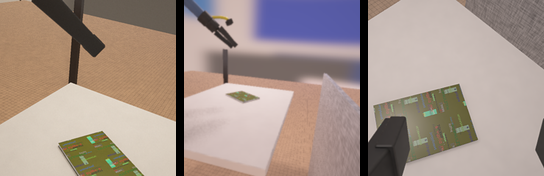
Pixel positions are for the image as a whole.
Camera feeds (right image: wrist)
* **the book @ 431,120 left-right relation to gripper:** left
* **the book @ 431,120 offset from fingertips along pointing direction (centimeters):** 24.6
